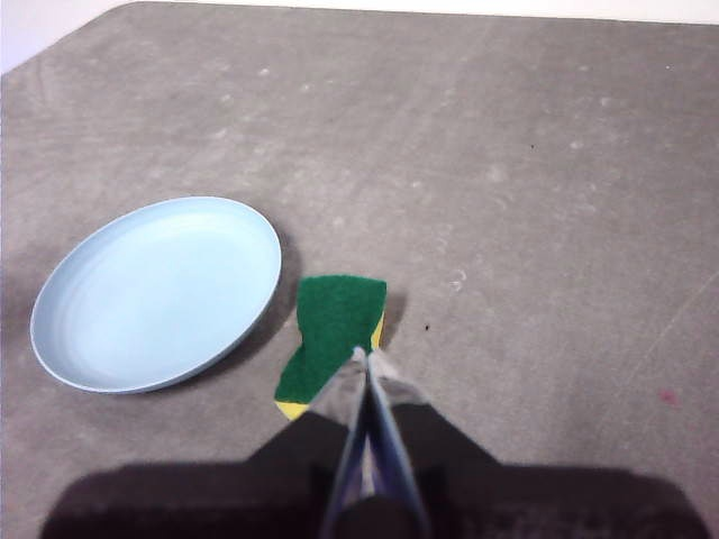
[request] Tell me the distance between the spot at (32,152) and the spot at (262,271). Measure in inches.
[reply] About 15.8 inches
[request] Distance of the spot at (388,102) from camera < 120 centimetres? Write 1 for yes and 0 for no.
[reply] 1
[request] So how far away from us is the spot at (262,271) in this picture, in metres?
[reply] About 0.423 metres
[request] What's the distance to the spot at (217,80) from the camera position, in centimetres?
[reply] About 67.6 centimetres
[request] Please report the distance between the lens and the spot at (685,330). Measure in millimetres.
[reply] About 346 millimetres
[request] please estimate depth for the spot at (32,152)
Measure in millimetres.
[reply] About 618 millimetres
